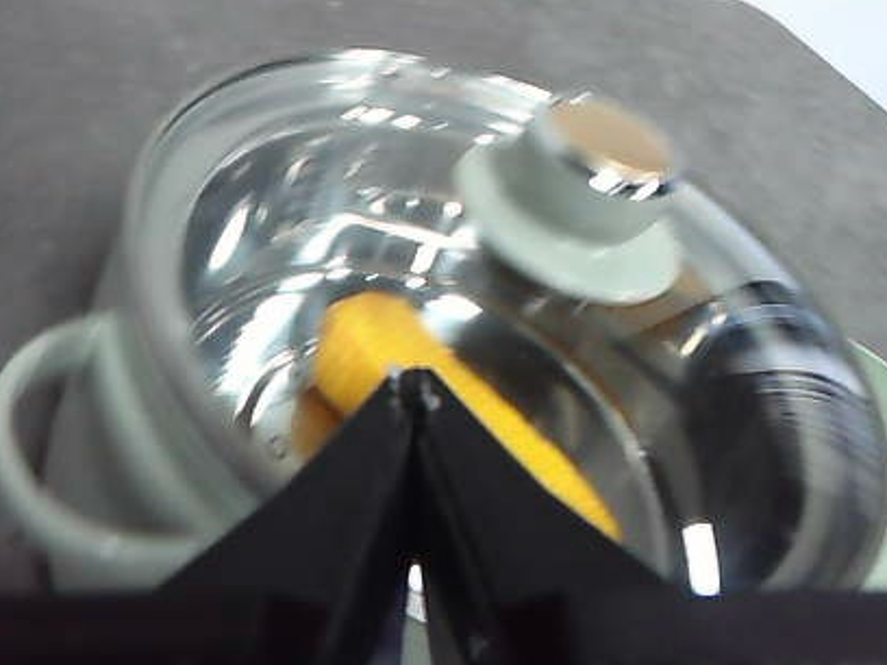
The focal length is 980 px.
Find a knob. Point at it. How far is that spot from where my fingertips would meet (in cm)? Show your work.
Where the fingertips would meet: pixel (411, 402), depth ≈ 13.3 cm
Knob: pixel (581, 192), depth ≈ 25.9 cm
Forward = object depth − fingertip depth = 25.9 − 13.3 = 12.6 cm
Right of the fingertips ≈ 4.5 cm
Down from the fingertips ≈ -3.0 cm
Distance = √(forward² + right² + down²) = √(12.6² + 4.5² + (-3.0)²) = 13.7 cm
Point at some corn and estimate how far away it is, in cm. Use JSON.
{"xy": [375, 344], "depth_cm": 33.8}
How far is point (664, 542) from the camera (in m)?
0.359
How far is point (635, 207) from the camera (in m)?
0.260
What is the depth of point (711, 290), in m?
0.376
